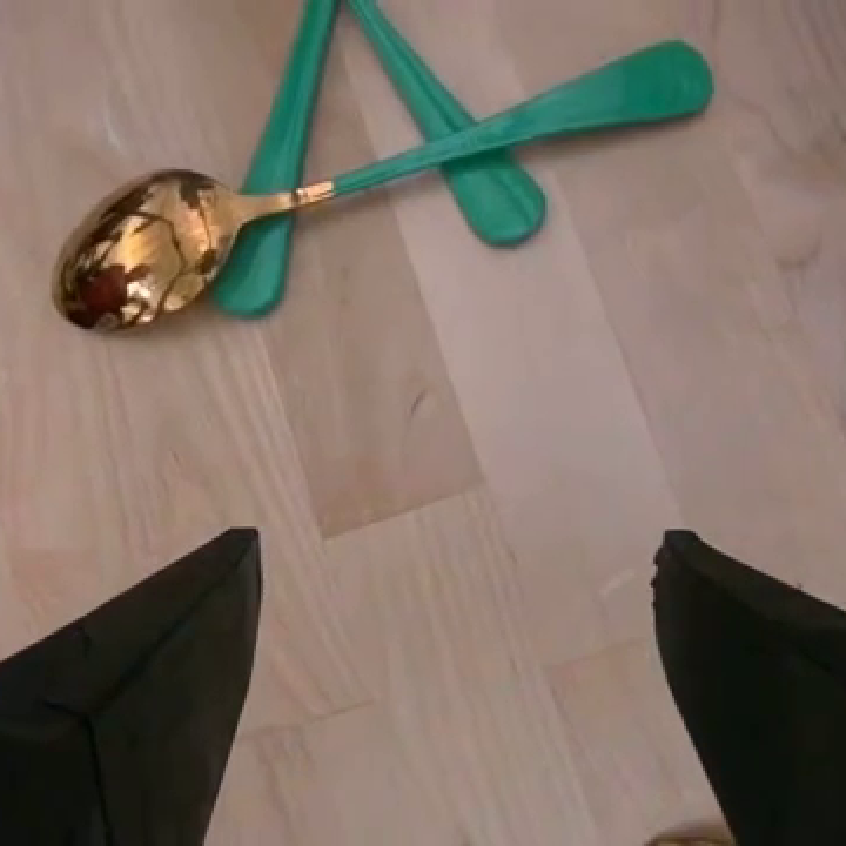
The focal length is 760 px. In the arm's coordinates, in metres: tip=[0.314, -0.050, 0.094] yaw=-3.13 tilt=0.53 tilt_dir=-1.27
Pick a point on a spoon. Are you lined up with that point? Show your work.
Spoon: pixel (139, 247)
Where the gripper would land: (486, 549)
Gap right in the image: about -0.096 m
Gap up in the image: about 0.084 m
Image right, in the arm's axes = (cos(yaw), sin(yaw)) = (cos(-3.13), sin(-3.13)) = (-1.000, -0.012)
Image up, in the arm's axes = (-sin(yaw), cos(yaw)) = (0.012, -1.000)
Move = gap right * image right + gap up * image up = -0.096 * (-1.000, -0.012) + 0.084 * (0.012, -1.000) = (0.097, -0.083) m
Goal = tip + move = (0.314, -0.050) + (0.097, -0.083) = (0.411, -0.133) m
Length of the move = sqrt(0.097^2 + (-0.083)^2) = 0.128 m
Lined up (within 0.02 m)? 0.128 >= 0.02, so no
